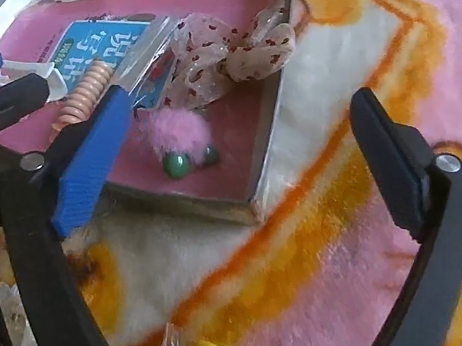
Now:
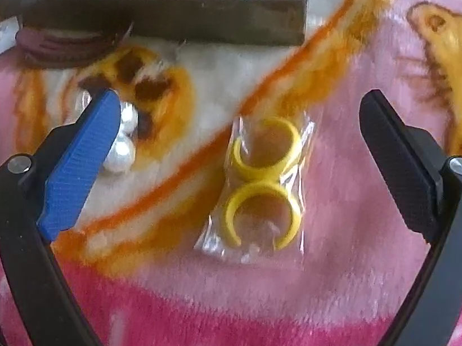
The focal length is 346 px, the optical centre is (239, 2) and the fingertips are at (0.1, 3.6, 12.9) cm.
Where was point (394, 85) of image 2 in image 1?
[374, 303]
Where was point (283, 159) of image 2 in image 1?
out of view
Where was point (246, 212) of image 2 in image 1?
out of view
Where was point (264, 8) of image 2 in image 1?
[198, 204]
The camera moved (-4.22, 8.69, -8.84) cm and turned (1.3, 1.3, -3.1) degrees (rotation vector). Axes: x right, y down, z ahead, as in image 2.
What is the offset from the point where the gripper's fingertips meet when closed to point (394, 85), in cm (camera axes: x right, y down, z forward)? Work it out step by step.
Same point in image 1: (374, 303)
Lens distortion: too large to triangulate
Depth by eye ≈ 18.7 cm
Right of the camera ≈ 9.2 cm
Down from the camera ≈ 4.9 cm
From the fingertips = (right, down, depth) - fingertips = (9.2, 4.9, 18.7) - (0.1, 3.6, 12.9) = (9.1, 1.3, 5.8) cm
If I closed now, would that point be between the fingertips? no
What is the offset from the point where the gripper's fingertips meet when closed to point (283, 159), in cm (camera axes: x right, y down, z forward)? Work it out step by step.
Same point in image 1: out of view, so can't triangulate
Depth by eye ≈ 15.3 cm
Right of the camera ≈ 2.1 cm
Down from the camera ≈ 7.5 cm
From the fingertips = (right, down, depth) - fingertips = (2.1, 7.5, 15.3) - (0.1, 3.6, 12.9) = (2.0, 3.9, 2.4) cm
If I closed now, would that point be between the fingertips? no
